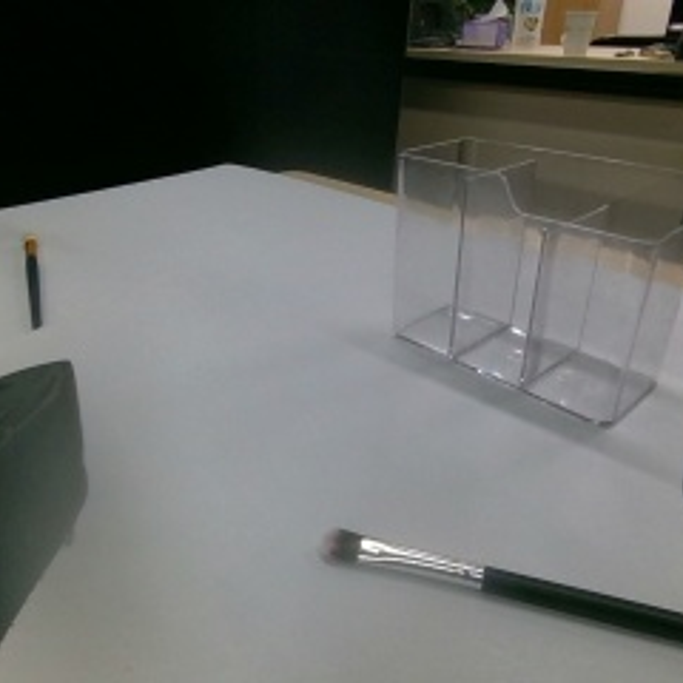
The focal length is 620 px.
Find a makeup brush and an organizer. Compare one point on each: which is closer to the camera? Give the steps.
Makeup brush: at (351, 547), depth ≈ 20.5 cm
Organizer: at (547, 237), depth ≈ 25.2 cm
Depths: 20.5 < 25.2
Answer: makeup brush
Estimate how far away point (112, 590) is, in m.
0.19
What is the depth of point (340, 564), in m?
0.20
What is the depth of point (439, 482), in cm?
23.6
